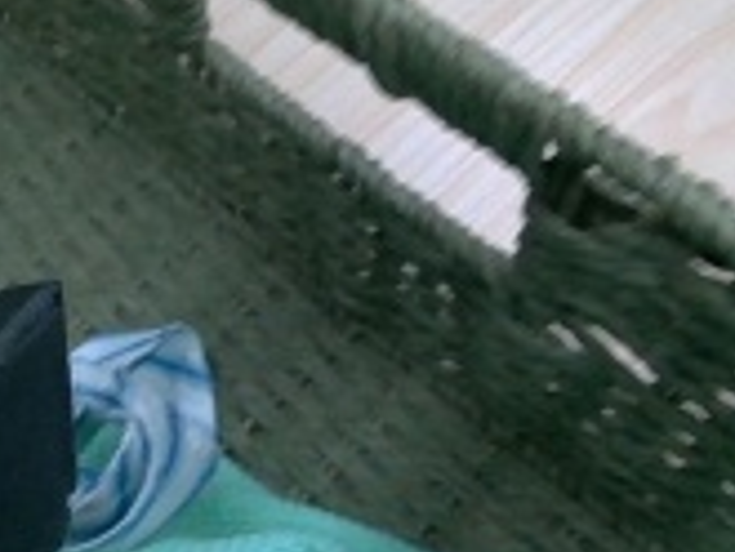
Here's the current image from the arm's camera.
range to the basket at (394, 28): 14.7 cm
range to the spot at pixel (207, 69): 21.1 cm
range to the spot at pixel (599, 313): 16.1 cm
range to the spot at pixel (55, 91): 28.8 cm
range to the spot at pixel (349, 42): 15.5 cm
range to the spot at pixel (140, 175): 27.3 cm
depth reading for the spot at pixel (541, 117): 13.6 cm
3D distance between the spot at pixel (265, 371) and the basket at (394, 28): 11.8 cm
